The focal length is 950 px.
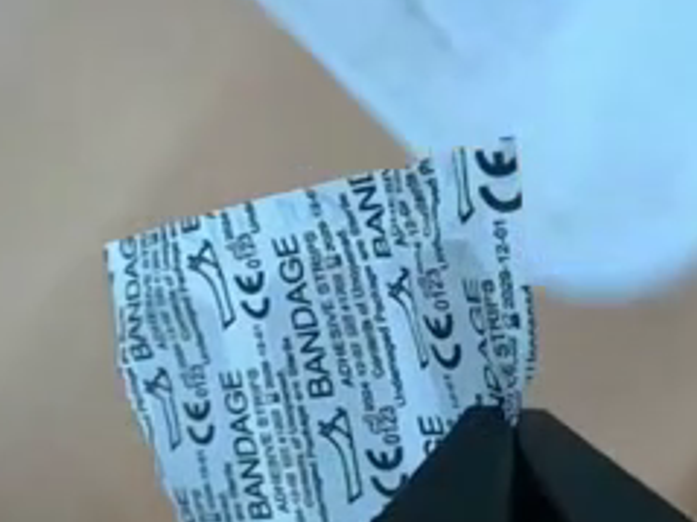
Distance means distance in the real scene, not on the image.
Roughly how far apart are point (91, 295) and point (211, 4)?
80 mm

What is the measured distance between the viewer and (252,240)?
0.121 metres

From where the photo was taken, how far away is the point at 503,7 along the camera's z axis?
0.692ft

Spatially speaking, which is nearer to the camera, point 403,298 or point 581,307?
point 403,298

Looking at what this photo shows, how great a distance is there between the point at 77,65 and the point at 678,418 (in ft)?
0.562

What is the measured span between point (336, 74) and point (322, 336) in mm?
120

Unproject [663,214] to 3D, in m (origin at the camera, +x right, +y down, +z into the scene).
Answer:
(0.070, -0.010, 0.205)

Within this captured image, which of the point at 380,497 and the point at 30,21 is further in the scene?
the point at 30,21

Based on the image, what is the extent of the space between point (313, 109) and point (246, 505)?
12.1 cm

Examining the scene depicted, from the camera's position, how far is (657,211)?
205 mm

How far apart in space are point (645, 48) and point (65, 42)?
145 mm

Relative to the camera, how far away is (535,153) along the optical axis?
0.210 metres

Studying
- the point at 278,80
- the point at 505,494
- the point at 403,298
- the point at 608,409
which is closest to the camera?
the point at 505,494

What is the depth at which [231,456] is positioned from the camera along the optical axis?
129mm

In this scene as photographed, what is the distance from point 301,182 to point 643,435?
0.100 m

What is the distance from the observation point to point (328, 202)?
115mm

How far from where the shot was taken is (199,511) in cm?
13.5

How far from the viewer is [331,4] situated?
0.727 ft

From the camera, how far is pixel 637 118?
20.4 centimetres

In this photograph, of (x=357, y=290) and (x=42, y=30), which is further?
(x=42, y=30)

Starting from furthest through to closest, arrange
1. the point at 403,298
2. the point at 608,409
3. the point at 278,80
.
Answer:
1. the point at 278,80
2. the point at 608,409
3. the point at 403,298

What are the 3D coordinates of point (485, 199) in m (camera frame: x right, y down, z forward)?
(0.016, -0.007, 0.107)

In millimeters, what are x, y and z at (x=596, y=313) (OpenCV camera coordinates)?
(57, 12, 211)
